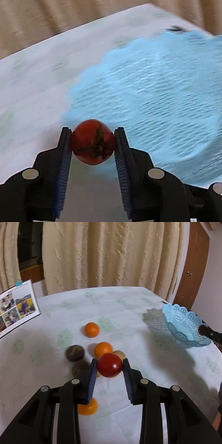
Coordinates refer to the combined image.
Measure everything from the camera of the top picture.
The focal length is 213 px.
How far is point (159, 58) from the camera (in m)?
0.276
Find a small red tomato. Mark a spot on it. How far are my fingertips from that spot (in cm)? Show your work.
Where the fingertips would meet: at (92, 139), depth ~ 12.9 cm
Small red tomato: at (92, 141), depth ~ 11.0 cm
Ahead = object depth - fingertip depth = 11.0 - 12.9 = -1.9 cm
Right of the fingertips ~ 0.0 cm
Down from the fingertips ~ -0.5 cm
Distance = sqrt(ahead**2 + right**2 + down**2) = sqrt((-1.9)**2 + 0.0**2 + (-0.5)**2) = 2.0 cm
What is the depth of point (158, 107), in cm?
24.5
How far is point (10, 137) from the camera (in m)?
0.305
